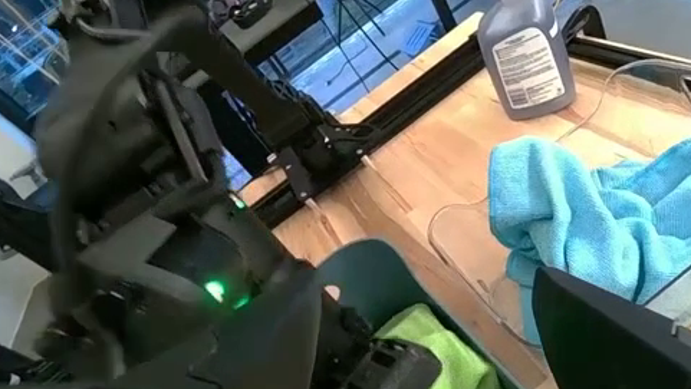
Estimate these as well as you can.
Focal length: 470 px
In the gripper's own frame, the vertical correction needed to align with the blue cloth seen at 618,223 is 3 inches down.
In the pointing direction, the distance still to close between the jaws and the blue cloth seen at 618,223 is 9 inches.
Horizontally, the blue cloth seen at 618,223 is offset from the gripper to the right.
